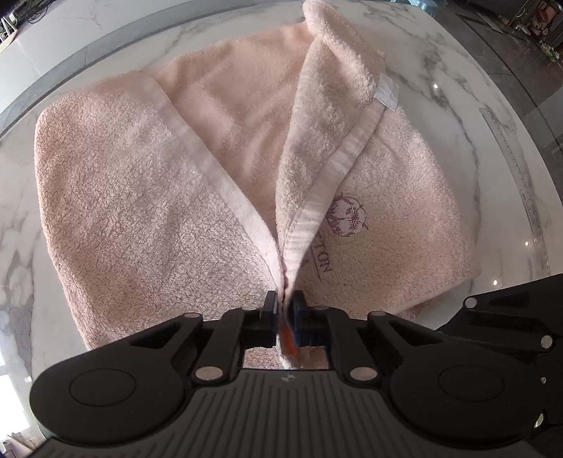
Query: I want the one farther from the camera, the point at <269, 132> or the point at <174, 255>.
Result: The point at <269, 132>.
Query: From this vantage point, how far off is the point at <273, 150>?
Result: 211 millimetres.
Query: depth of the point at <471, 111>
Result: 288 millimetres.
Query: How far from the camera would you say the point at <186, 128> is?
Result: 202 millimetres.
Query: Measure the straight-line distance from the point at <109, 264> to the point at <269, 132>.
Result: 169 millimetres.
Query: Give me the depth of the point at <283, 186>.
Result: 180 millimetres.
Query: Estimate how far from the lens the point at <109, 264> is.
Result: 162 millimetres.
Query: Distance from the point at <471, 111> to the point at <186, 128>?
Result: 383 millimetres.
